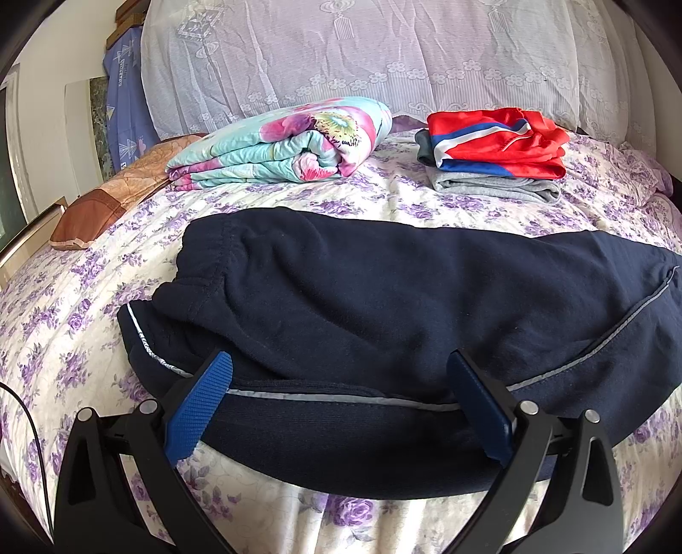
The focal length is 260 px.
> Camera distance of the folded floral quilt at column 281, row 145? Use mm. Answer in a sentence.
The distance from the camera to the folded floral quilt at column 281, row 145 is 383 mm.
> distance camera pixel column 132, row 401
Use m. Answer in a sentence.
The range from the camera to pixel column 132, row 401 is 0.115 m.
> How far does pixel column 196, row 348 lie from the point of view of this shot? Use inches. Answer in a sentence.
The estimated depth of pixel column 196, row 348 from the camera is 5.3 in.
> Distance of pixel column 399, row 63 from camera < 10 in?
No.
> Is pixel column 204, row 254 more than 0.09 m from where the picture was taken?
Yes.
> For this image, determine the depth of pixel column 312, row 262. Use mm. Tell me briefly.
Pixel column 312, row 262 is at a depth of 172 mm.
